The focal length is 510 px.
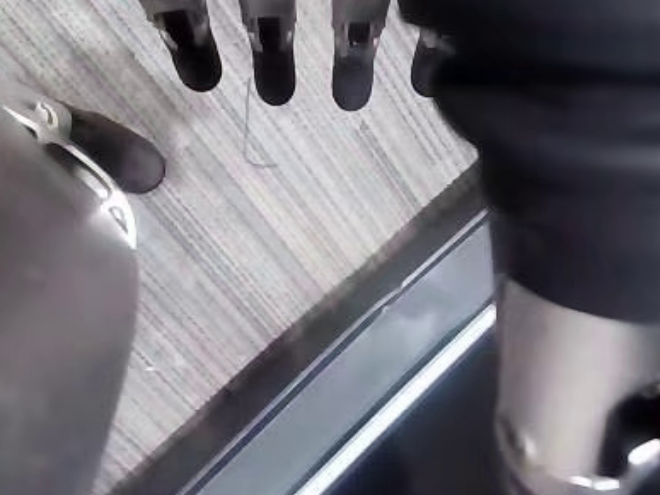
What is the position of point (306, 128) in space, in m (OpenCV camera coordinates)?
(-0.029, -0.146, 0.628)

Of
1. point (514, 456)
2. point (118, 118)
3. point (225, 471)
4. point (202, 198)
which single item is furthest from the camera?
point (202, 198)

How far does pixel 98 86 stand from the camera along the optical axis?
1.801 feet

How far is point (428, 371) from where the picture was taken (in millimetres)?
575

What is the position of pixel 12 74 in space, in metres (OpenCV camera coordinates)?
(-0.322, -0.177, 0.523)

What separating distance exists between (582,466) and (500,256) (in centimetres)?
4.1

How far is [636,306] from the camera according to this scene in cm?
7.1

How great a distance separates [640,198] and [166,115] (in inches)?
22.76

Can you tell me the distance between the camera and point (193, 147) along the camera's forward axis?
1.944 feet

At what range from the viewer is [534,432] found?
3.60 inches

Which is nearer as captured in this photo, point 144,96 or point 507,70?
point 507,70

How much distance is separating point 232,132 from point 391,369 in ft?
1.07

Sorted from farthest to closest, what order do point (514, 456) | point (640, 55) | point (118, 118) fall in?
point (118, 118) > point (514, 456) > point (640, 55)

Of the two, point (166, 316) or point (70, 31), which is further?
point (166, 316)

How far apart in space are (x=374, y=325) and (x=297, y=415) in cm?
12.2

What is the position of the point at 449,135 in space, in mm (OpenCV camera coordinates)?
(162, -151, 689)

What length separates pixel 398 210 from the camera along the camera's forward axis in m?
0.69

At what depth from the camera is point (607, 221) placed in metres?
0.07

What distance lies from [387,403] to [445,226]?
0.22 metres

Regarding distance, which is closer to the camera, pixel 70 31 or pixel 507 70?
pixel 507 70

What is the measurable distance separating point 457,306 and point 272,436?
24.3cm

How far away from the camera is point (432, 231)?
649mm

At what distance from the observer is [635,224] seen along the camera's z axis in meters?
0.06
